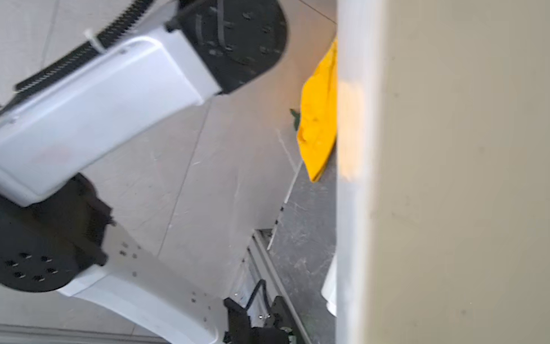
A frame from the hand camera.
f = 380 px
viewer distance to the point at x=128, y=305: 403 millimeters
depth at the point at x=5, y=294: 719 millimeters
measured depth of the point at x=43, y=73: 317 millimeters
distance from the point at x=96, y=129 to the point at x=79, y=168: 36 millimeters
